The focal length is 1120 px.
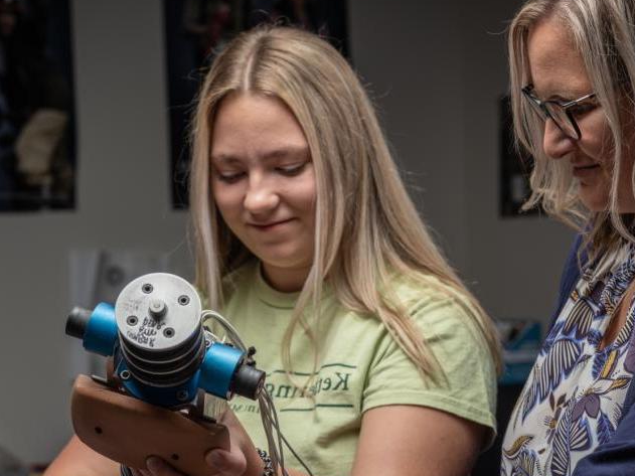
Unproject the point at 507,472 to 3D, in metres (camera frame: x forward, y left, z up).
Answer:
(1.14, -0.19, -0.24)

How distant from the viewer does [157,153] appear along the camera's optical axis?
3.24 m

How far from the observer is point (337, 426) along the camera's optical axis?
1289mm

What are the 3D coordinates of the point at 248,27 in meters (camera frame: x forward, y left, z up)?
(3.25, 0.20, 0.60)

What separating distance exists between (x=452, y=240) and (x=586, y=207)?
2212 mm

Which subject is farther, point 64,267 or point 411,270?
point 64,267

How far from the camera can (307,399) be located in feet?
4.32

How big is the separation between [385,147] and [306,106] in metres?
0.13

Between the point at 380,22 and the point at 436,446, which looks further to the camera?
the point at 380,22

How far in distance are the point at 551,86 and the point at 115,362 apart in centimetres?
45

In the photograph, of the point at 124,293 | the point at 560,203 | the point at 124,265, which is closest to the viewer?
the point at 124,293

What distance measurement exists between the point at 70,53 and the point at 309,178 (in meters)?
2.00

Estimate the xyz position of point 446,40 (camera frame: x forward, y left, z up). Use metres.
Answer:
(3.44, -0.40, 0.61)

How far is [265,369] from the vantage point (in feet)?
4.55

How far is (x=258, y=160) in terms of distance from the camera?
1.36 metres

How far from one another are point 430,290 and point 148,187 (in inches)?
78.3

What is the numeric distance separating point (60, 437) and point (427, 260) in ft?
6.58

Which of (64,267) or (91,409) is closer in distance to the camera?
(91,409)

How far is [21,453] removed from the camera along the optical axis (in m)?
3.15

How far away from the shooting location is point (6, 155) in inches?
124

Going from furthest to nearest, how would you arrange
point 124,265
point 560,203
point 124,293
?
1. point 124,265
2. point 560,203
3. point 124,293

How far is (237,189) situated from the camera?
1384 mm

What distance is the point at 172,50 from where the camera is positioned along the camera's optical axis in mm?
3238
